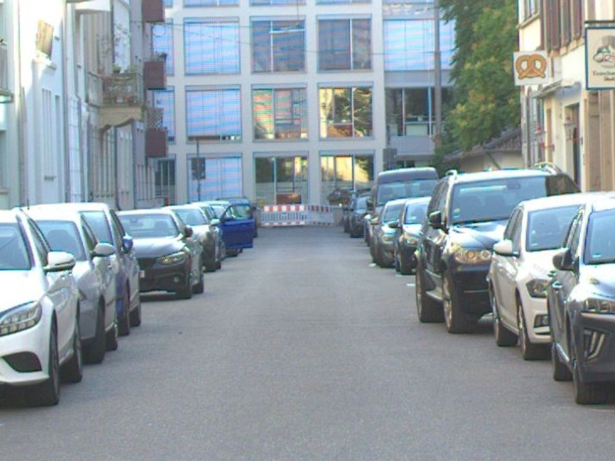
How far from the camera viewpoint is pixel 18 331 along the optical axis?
826 inches

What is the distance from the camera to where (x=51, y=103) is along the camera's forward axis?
66762 mm

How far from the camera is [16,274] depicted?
22003 mm

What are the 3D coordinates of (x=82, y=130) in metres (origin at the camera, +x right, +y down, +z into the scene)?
(-5.58, -2.47, 72.80)

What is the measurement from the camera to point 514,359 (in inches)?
1048

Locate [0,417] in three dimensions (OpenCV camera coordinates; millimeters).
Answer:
(-2147, 1303, 20546)

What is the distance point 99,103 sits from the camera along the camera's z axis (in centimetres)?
7930

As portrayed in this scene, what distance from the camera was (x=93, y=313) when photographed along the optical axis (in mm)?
22623

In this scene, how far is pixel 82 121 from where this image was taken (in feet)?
239

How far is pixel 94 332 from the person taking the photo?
75.1 ft

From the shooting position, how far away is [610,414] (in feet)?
65.6
